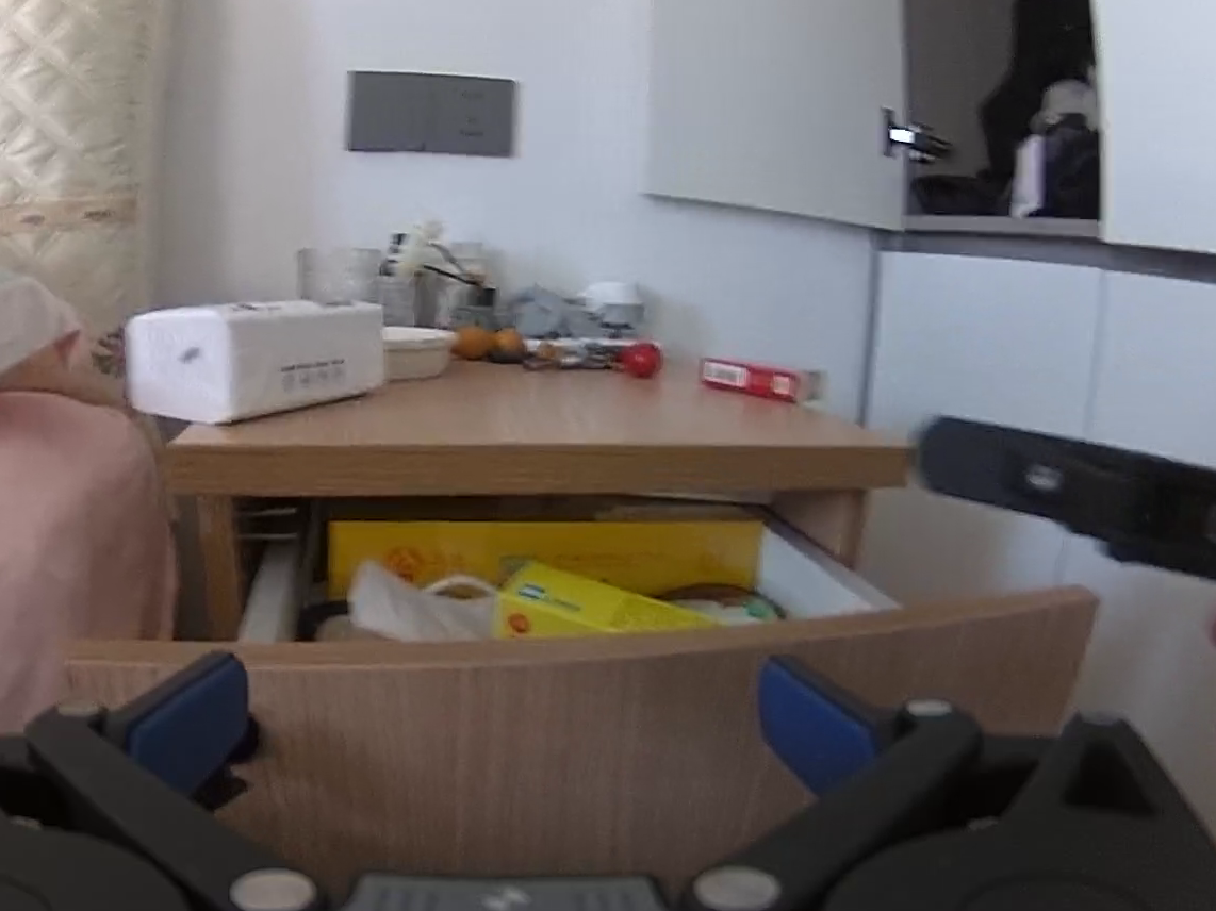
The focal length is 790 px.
camera to the white dish at pixel <420, 351> distance pls
I need it in centimeters. 55.9 cm
Do you know how wide the white tissue pack is, in centimeters? 5.8 cm
Which of the yellow box at pixel <644, 558> or the white tissue pack is the shorter distance from the camera? the white tissue pack
From this vantage point, how far off is the red box at pixel <727, 376>, in centimeters? 57.2 cm
